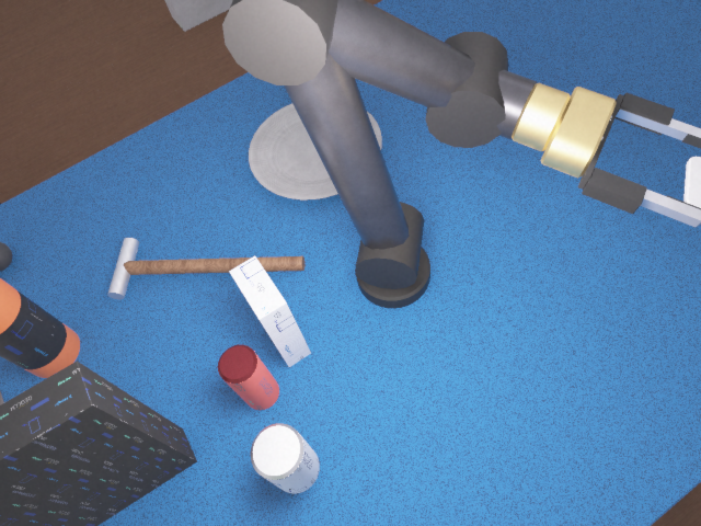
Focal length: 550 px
Ranking the hammer near (x=185, y=266) and the can near (x=285, y=458) by distance from the camera, which comes out farther?
Answer:
the hammer
Range to the box near (x=271, y=310)? Give it in meters.
Answer:
0.691 metres
Length of the straight line joining the can near (x=285, y=458) and the surface at (x=559, y=124)? Give it in meters.
Answer:
0.496 metres
